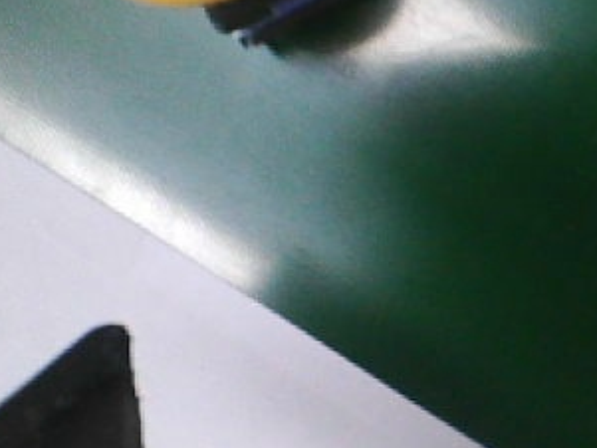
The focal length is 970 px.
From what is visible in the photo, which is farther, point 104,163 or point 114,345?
point 104,163

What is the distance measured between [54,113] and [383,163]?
7.0 centimetres

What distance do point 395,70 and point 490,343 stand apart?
0.06 meters

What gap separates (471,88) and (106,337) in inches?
4.24

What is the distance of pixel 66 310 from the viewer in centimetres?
29.4

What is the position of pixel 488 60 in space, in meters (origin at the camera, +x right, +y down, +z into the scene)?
(0.039, -0.033, 0.195)

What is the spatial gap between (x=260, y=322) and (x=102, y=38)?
106 millimetres

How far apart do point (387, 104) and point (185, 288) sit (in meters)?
0.11

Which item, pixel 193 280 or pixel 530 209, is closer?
pixel 530 209

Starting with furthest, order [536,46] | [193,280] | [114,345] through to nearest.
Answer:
[193,280], [536,46], [114,345]

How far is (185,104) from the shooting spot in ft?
0.68

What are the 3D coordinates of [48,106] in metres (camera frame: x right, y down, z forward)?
(-0.052, -0.025, 0.212)

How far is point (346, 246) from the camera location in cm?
20.6

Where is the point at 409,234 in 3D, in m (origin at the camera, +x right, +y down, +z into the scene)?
(0.023, 0.002, 0.203)

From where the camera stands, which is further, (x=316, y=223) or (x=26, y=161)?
(x=26, y=161)

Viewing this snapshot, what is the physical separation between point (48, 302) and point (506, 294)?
0.484 feet

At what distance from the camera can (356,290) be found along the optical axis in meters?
0.21

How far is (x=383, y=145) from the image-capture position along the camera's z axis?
0.20m

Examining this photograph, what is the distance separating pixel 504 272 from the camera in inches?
7.88

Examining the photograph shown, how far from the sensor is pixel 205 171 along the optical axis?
8.22 inches

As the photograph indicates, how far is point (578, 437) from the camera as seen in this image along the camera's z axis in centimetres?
20.2

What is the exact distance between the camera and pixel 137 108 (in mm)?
209

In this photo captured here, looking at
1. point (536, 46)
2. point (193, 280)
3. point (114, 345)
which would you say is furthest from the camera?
point (193, 280)
